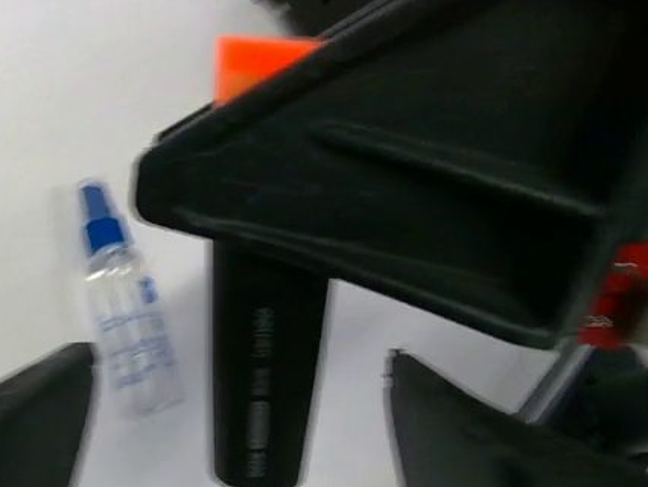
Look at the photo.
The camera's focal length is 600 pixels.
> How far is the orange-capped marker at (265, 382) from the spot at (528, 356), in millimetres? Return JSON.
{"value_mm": 412}
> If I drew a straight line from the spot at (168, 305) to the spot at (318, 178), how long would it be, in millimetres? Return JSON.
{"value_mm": 245}
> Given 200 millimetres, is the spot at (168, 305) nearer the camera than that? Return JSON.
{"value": false}
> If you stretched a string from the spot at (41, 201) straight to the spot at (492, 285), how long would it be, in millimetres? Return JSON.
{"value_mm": 277}
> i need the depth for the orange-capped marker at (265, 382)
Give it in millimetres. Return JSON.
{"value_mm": 131}
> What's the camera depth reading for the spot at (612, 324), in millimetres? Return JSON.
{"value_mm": 103}
